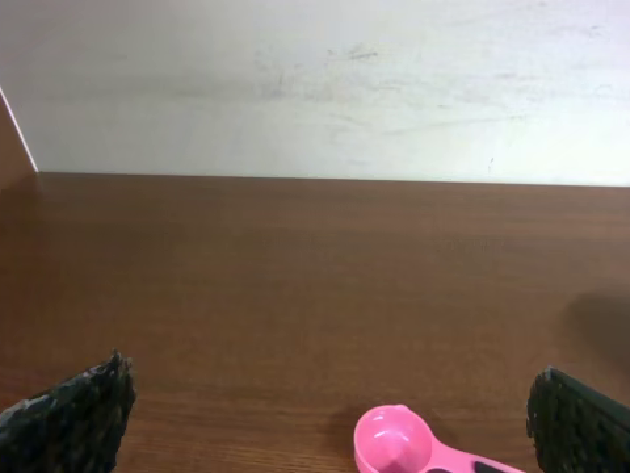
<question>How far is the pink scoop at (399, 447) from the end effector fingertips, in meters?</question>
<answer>0.188 m</answer>
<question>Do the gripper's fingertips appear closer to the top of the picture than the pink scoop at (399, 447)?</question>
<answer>yes</answer>
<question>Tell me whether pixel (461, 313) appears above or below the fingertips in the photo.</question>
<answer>above</answer>
